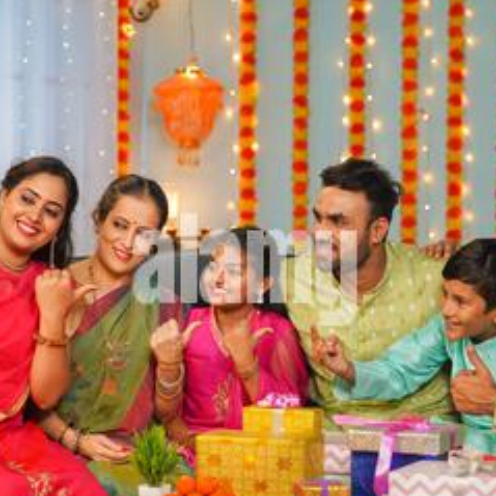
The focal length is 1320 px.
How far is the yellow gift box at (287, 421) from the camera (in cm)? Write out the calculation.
Endpoints: (242, 420), (322, 423)
Real size ≈ 16.9 cm
Apparent size = √((322 - 242)² + (423 - 420)²) = 80 px
Distance from the camera = focal length · real size / apparent size = 1320 · 16.9 / 80 = 278.8 cm
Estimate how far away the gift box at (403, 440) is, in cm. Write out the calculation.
Endpoints: (347, 444), (453, 440)
Real size ≈ 21.9 cm
Apparent size = √((453 - 347)² + (444 - 440)²) = 106 px
Distance from the camera = focal length · real size / apparent size = 1320 · 21.9 / 106 = 272.7 cm
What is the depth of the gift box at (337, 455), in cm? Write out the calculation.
Endpoints: (337, 430), (337, 474)
Real size ≈ 9.2 cm
Apparent size = 474 - 430 = 44 px
Distance from the camera = focal length · real size / apparent size = 1320 · 9.2 / 44 = 276.0 cm
